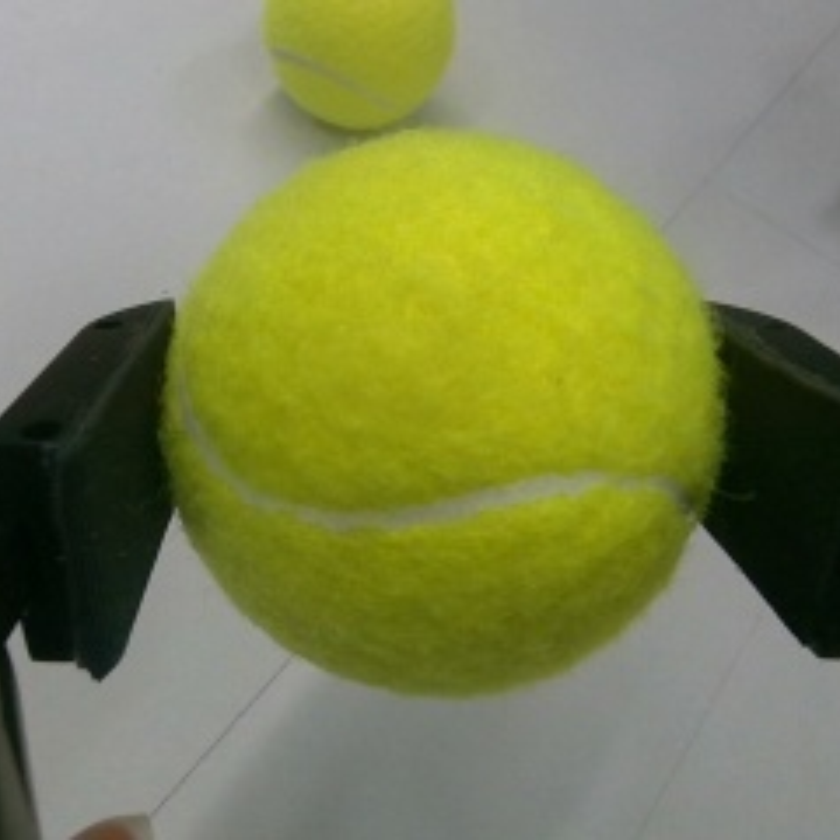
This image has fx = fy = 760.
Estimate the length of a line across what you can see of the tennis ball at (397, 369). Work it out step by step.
True size ≈ 6.4 cm
Opposite edges: (246, 218), (640, 612)
Size in the image = sqrt((640 - 246)^2 + (612 - 218)^2) = 557 px
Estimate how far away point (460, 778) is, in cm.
18.6
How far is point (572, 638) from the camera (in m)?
0.082
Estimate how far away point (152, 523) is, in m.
0.094
